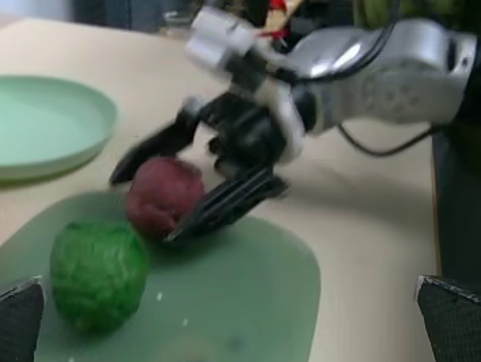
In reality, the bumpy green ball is 4.9 centimetres wide.
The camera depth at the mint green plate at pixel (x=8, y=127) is 49.6 centimetres.
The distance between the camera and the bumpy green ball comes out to 27.1 centimetres.
